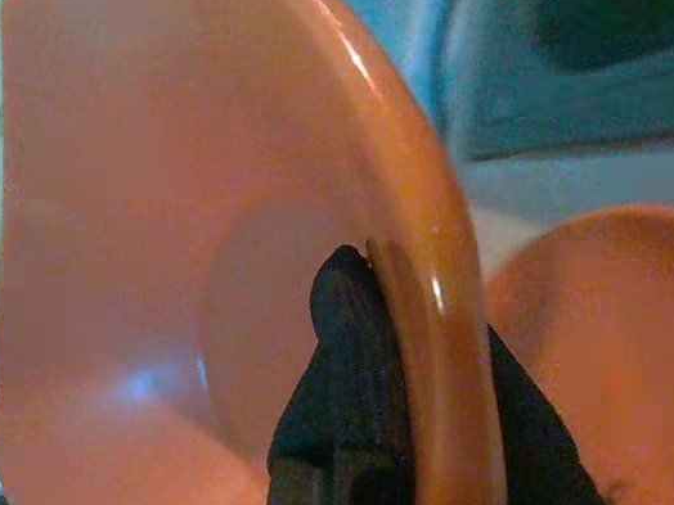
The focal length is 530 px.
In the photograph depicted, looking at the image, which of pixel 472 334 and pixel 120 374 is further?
pixel 120 374

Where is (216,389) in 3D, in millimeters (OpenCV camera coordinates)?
(-42, 48, 181)

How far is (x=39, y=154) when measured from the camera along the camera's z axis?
0.17m

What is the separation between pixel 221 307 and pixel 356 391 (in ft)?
0.38

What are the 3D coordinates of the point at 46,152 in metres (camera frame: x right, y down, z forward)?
(-0.095, -0.033, 0.173)

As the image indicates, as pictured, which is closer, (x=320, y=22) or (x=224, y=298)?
(x=320, y=22)

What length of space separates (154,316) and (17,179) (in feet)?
0.21

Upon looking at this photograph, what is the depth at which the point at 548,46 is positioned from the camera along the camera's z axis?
0.28 m

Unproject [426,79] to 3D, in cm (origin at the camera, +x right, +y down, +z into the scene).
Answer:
(6.8, -13.1, 39.3)

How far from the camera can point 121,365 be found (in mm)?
193

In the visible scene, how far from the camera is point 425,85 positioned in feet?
1.29

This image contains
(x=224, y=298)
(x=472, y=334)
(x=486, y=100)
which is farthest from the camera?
(x=486, y=100)

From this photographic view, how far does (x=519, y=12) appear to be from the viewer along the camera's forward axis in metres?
0.30

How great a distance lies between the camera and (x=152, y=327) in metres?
0.19

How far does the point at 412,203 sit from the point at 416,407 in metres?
0.02

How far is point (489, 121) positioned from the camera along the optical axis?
0.32m

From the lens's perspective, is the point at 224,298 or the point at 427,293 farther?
the point at 224,298

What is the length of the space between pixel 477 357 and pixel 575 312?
0.507 ft

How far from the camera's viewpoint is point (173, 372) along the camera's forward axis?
0.621ft

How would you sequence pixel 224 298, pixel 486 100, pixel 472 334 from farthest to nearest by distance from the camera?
1. pixel 486 100
2. pixel 224 298
3. pixel 472 334

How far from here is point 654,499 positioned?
0.15 m

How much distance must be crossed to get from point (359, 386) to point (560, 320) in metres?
0.17

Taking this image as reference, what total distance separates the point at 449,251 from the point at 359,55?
0.03 meters
